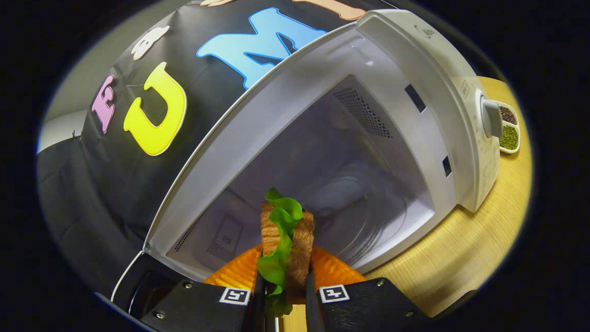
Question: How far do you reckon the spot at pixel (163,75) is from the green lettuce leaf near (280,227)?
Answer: 63.8 centimetres

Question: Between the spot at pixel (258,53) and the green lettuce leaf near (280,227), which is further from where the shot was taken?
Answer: The spot at pixel (258,53)

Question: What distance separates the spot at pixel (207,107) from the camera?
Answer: 40.8 centimetres

